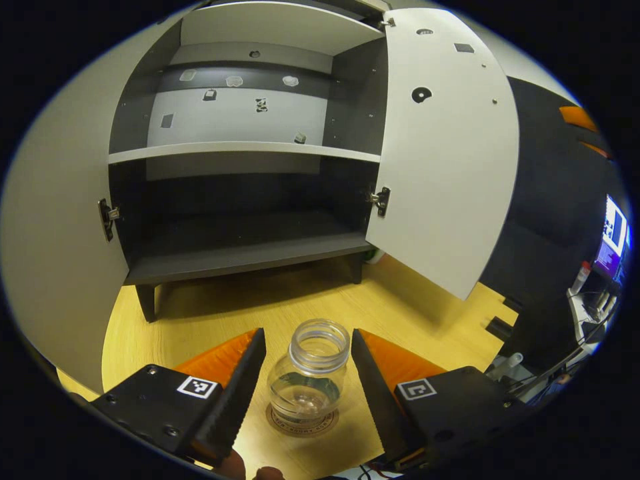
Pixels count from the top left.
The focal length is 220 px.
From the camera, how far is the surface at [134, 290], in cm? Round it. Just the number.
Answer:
34
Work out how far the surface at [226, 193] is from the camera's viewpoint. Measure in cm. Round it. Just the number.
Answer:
51
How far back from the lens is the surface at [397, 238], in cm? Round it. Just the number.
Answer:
36
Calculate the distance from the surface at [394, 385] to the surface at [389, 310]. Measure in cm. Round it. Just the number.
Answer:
36
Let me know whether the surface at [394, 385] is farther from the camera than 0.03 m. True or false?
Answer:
True.
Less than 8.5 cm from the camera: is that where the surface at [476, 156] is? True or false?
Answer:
False.
